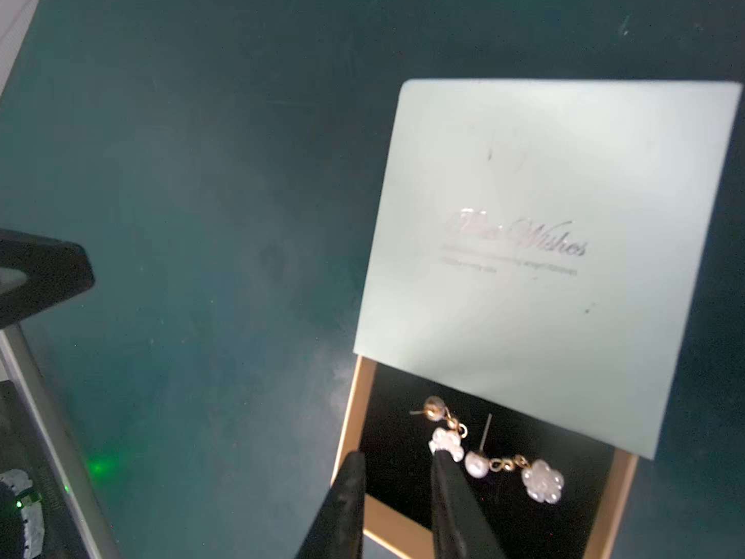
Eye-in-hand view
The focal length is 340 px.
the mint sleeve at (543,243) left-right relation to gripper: Right
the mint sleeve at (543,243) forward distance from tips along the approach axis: 3.2cm
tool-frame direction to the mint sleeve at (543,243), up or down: Up
